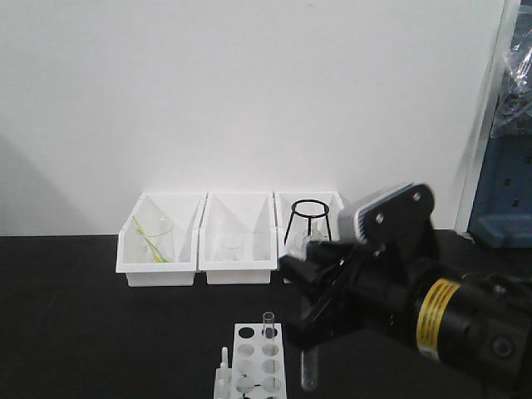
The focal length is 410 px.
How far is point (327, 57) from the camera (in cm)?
86.9
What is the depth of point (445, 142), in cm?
95.9
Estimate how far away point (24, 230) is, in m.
1.012
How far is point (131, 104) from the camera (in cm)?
90.3
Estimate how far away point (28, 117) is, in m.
0.898
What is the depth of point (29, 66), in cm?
85.5
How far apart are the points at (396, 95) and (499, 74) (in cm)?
21.0
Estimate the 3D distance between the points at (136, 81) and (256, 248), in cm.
45.5
